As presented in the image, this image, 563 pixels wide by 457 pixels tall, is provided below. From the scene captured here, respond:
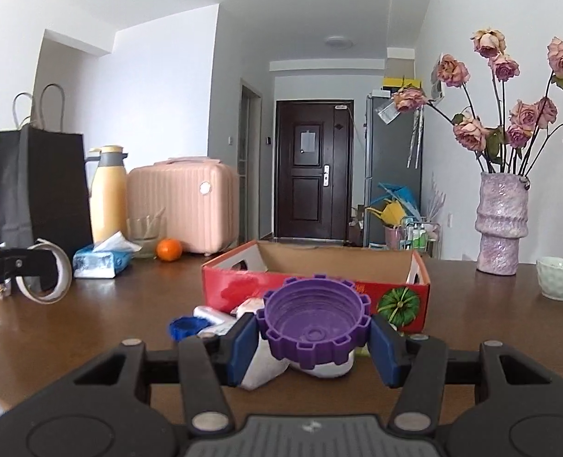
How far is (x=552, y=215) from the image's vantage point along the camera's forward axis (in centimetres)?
71.6

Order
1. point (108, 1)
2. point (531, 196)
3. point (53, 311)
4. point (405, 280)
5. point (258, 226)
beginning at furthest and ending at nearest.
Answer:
point (258, 226) > point (108, 1) > point (531, 196) > point (405, 280) > point (53, 311)

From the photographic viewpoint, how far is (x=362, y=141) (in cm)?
476.5

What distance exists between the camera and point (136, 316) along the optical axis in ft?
1.541

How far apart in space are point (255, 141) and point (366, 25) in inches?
80.56

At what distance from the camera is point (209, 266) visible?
1.663 feet

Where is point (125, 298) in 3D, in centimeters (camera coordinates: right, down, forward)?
(-26.8, 11.7, 53.8)

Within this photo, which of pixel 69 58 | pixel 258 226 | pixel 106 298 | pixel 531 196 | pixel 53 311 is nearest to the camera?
pixel 53 311

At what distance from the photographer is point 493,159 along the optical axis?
0.645 meters

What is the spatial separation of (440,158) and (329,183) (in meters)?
2.745

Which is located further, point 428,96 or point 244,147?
point 244,147

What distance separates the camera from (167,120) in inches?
120.11

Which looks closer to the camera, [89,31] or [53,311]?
[53,311]

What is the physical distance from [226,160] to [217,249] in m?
2.800

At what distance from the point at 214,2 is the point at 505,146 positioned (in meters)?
3.141

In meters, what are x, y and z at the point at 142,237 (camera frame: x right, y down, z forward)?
(-0.355, 0.021, 0.830)

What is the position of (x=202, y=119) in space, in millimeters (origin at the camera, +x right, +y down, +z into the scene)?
(-737, -991, 2982)

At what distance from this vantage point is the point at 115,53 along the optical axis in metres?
3.128

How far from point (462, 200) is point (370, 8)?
2236 mm

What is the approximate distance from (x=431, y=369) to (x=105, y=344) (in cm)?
41.6

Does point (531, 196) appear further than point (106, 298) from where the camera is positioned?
Yes

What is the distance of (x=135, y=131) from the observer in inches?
123.73

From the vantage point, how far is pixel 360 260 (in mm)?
640
